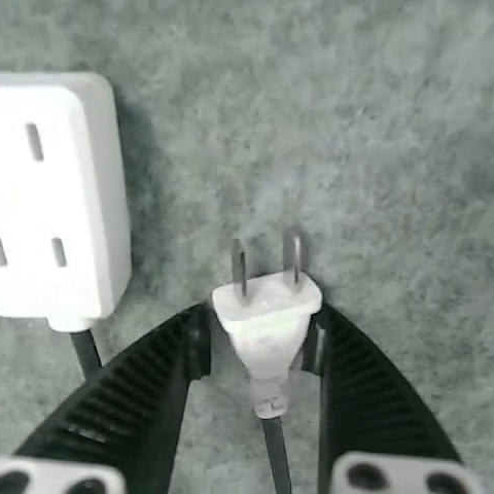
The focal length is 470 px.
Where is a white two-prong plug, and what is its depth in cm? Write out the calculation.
Location: (266, 311)
Endpoints: (231, 338), (321, 302)
Size in pixels = √((321 − 231)² + (338 − 302)²) = 97 px
Actual size ≈ 2.3 cm
Depth = focal length × actual size ÷ size in pixels = 470 × 2.3 ÷ 97 = 11.1 cm
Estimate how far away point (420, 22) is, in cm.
9.5
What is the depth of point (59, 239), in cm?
9.8
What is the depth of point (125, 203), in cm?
10.8
